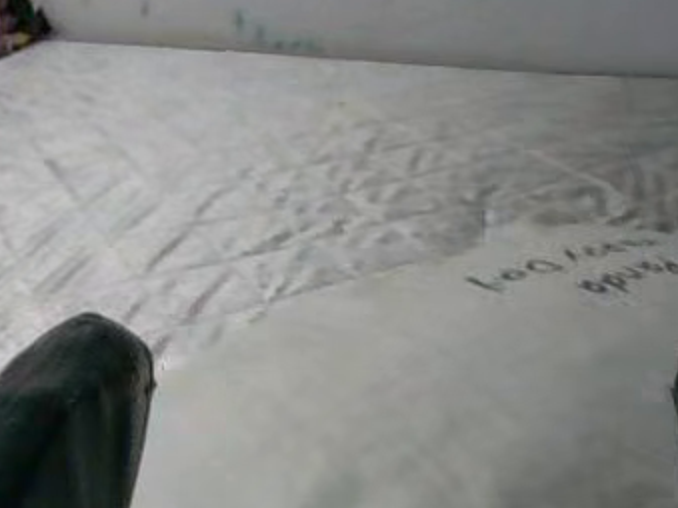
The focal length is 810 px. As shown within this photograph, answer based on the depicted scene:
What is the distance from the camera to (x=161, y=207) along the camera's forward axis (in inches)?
37.65

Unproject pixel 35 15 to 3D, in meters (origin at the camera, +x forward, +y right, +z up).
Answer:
(1.589, -0.570, 0.444)

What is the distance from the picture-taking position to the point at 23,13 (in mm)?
1561

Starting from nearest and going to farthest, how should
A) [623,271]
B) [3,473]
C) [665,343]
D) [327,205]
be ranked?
[3,473]
[665,343]
[623,271]
[327,205]

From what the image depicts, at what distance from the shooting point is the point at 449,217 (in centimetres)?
92.6

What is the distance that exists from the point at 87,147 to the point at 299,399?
0.827 meters

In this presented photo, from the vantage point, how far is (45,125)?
121.1 cm

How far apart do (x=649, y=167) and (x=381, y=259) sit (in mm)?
407

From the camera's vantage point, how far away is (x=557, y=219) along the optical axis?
91.6 cm

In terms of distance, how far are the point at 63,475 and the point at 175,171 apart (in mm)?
1002

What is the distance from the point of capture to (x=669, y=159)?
3.428 ft

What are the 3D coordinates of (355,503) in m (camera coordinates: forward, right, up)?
(0.331, 0.007, -0.104)

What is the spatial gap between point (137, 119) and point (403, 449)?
0.969 m

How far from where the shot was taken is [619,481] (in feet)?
1.149

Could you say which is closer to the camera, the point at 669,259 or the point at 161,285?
the point at 669,259

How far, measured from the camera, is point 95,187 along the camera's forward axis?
1011 mm

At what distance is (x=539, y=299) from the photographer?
0.460m

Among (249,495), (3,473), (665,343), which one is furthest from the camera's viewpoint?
(665,343)

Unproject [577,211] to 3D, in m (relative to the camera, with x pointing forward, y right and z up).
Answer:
(0.934, 0.271, 0.047)

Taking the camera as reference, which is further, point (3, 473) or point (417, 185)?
point (417, 185)

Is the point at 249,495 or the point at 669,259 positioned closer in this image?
the point at 249,495

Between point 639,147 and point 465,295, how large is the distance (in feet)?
2.313

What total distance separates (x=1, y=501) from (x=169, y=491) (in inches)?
11.98
